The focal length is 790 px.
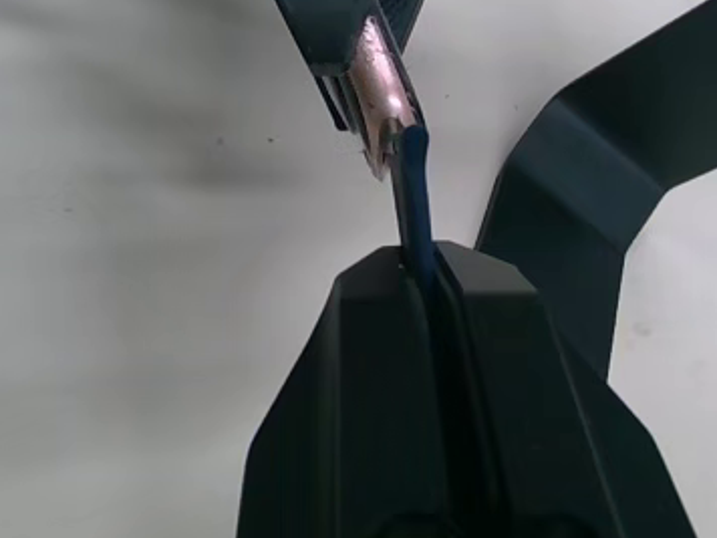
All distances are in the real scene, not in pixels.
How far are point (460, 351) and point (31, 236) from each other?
0.107 metres

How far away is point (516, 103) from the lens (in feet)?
0.819

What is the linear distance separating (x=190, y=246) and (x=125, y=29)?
53mm

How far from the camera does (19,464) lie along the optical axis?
0.457 feet

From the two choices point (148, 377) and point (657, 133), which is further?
point (657, 133)

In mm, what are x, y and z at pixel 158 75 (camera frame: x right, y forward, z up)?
(-46, 176, 44)

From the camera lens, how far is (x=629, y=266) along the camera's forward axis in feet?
0.838

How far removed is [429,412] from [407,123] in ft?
0.151

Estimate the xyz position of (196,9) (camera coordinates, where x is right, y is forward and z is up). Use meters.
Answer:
(-0.040, 0.187, 0.064)

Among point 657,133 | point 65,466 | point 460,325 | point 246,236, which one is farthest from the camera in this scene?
point 657,133

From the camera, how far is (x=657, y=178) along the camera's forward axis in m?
0.246

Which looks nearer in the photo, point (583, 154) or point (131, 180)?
point (131, 180)

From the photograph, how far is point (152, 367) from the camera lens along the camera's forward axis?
157mm

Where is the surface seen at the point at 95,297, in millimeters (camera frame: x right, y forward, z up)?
(-51, 154, -6)

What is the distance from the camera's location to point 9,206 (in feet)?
0.491

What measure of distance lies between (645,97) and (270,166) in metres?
0.111

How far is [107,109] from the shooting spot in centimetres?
16.7

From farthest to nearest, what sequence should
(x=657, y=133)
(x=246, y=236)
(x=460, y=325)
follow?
(x=657, y=133), (x=246, y=236), (x=460, y=325)

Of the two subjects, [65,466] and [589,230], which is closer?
[65,466]

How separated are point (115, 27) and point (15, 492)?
100 millimetres

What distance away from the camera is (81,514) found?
0.143 m

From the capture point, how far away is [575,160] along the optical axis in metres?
0.238

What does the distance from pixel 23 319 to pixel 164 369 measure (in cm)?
2.9
